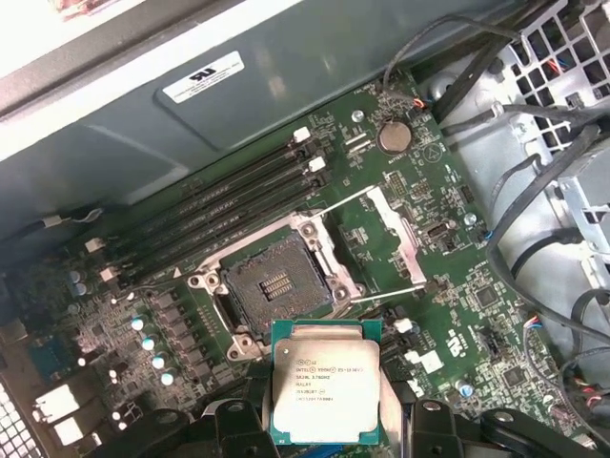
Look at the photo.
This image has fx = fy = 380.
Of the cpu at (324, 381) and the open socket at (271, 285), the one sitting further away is the open socket.
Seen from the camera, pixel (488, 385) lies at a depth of 26 centimeters.
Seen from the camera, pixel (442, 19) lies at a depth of 20 centimeters.
